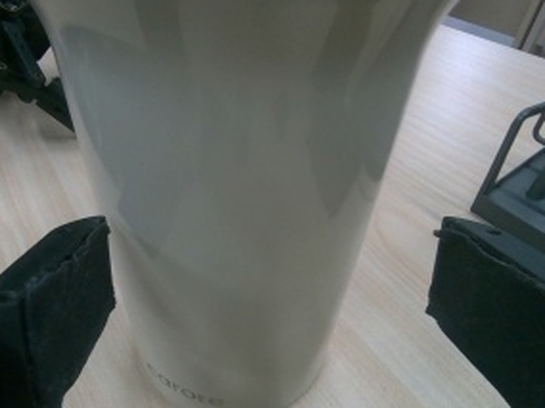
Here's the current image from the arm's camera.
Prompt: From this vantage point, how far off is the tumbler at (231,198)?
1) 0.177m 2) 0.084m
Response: 2) 0.084m

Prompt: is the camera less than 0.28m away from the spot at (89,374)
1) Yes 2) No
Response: 1) Yes

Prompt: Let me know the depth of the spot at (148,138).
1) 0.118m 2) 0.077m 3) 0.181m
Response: 2) 0.077m

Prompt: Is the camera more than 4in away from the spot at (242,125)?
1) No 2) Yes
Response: 1) No

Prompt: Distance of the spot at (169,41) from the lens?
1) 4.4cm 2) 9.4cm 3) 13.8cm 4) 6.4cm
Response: 4) 6.4cm

